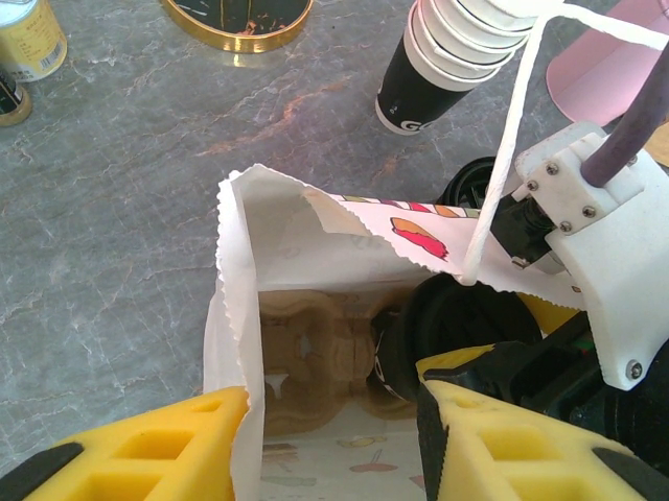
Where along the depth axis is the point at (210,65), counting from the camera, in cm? 39.0 cm.
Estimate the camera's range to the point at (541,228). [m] 0.128 m.
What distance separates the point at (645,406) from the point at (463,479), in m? 0.098 m.
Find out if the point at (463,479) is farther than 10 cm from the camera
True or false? False.
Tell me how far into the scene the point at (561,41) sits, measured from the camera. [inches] 20.9 in.
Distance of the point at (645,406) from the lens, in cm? 12.3 cm.
